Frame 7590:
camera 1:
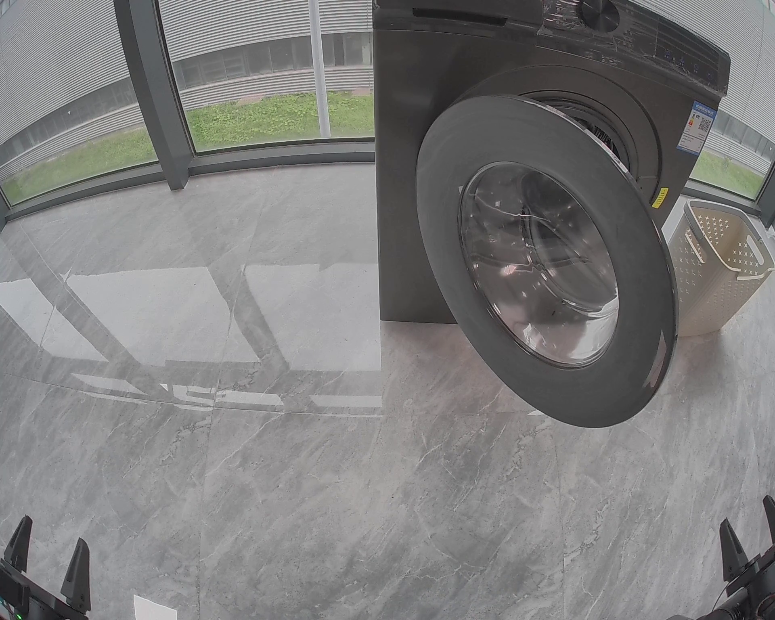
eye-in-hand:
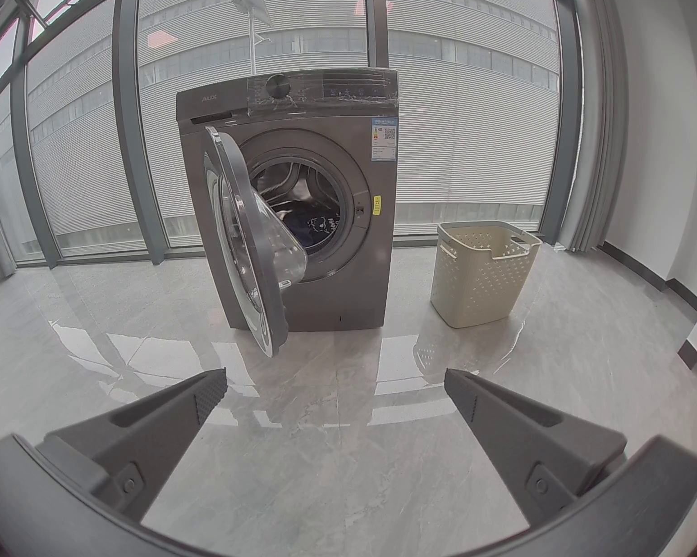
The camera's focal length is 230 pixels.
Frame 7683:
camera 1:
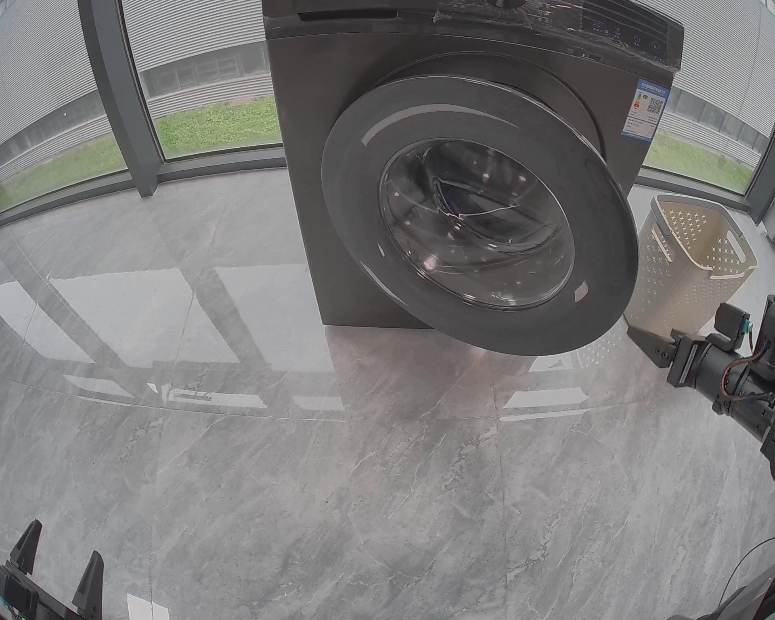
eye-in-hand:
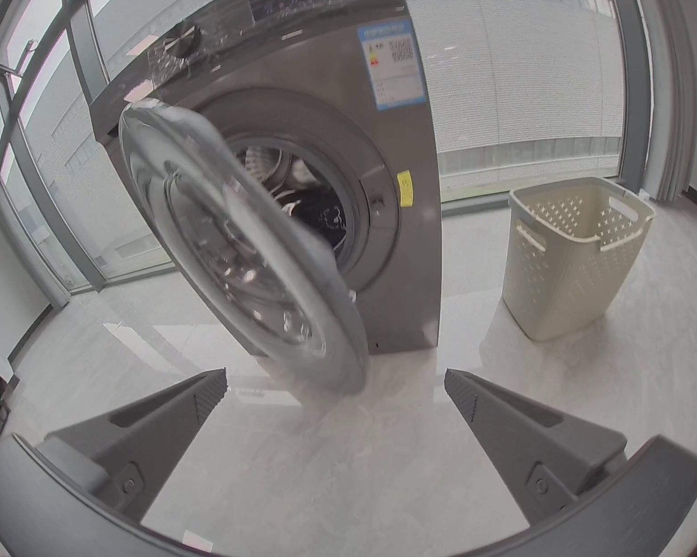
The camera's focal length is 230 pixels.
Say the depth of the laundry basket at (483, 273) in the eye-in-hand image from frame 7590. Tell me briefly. The depth is 74.1cm.
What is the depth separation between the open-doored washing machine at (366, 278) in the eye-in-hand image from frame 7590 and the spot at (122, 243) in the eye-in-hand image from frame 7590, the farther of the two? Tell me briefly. About 57.1cm.
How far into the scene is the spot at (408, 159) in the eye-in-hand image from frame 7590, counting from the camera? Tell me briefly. I'd estimate 127.3cm.
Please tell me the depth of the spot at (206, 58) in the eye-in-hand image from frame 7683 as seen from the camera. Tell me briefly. Depth: 19.8cm.
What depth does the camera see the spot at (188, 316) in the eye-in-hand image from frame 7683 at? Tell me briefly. Roughly 101.3cm from the viewpoint.
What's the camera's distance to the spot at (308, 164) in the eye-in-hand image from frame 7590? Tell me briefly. 54.7cm.
